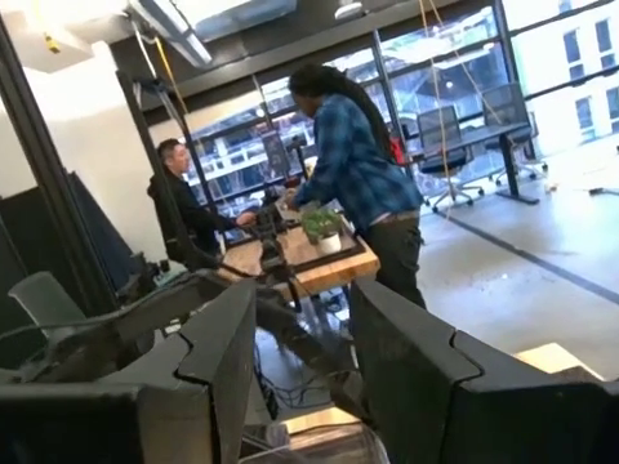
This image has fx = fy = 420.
Input: Which sits closer to the camera, the surface at x=275, y=101 or the surface at x=444, y=333, in this frame?
Output: surface at x=444, y=333
Input: Looking at this photo, what's the depth of the surface at x=559, y=306? Answer in m. Number only.
Output: 2.62
Input: How far does the surface at x=453, y=200 lie from the point of view of this shot? Answer in m. Number only.
Output: 5.12
Input: Looking at this photo, what's the depth of the surface at x=361, y=141? Answer in m. Number only.
Output: 2.08
Input: Estimate the camera's range to the surface at x=176, y=75. Answer in m. Number only.
Output: 4.98
Input: Distance of the surface at x=237, y=132 from the lens? Answer in m. Number only.
Output: 5.06
